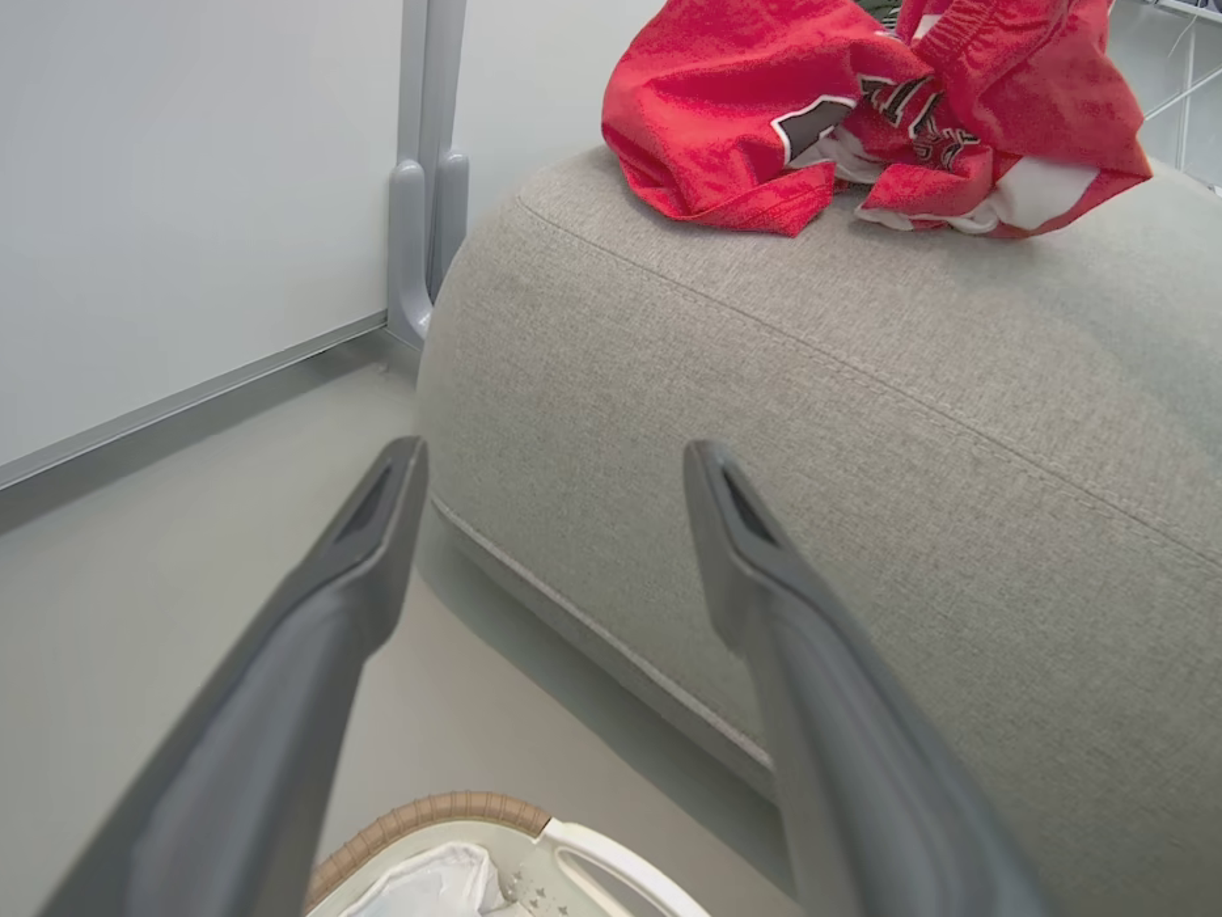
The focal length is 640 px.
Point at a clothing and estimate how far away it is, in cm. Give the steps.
Position in the image: (731, 119)
Endpoints: (603, 106), (1137, 106)
Size in pixels = 1137 - 603 = 534 px
Real size ≈ 24.7 cm
Distance = focal length · real size / size in pixels = 640 · 24.7 / 534 = 29.6 cm
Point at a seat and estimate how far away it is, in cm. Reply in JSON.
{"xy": [875, 434], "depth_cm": 26.3}
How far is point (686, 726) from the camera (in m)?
0.390
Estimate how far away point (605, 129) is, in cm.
35.3
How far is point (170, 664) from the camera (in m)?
0.436
